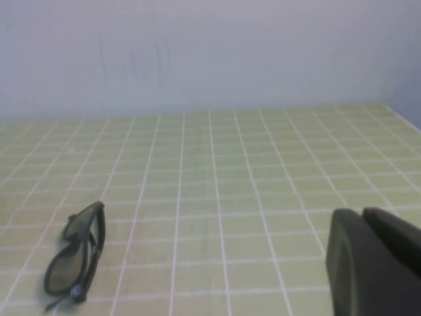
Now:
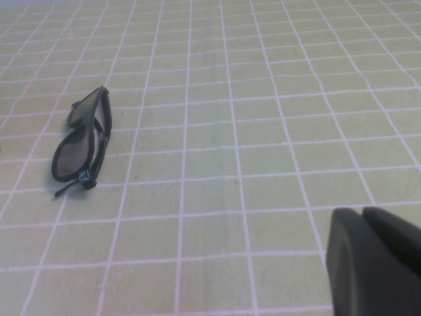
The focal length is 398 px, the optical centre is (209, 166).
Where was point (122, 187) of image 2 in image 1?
[111, 301]
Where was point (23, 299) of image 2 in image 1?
out of view
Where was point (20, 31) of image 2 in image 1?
[24, 145]
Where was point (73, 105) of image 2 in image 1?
[69, 217]
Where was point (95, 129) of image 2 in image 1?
[89, 243]
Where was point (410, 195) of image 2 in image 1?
out of view
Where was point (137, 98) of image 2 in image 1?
[131, 211]
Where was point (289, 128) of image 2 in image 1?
[274, 244]
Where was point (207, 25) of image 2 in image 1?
[198, 144]
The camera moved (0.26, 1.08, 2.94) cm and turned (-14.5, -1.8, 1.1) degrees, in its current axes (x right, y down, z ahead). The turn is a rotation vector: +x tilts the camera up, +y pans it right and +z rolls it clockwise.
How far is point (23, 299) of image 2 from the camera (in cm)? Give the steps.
Same point in image 1: out of view, so can't triangulate
Depth ≈ 27.8 cm
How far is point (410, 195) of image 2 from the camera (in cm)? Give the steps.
Same point in image 1: out of view, so can't triangulate
Depth ≈ 32.5 cm
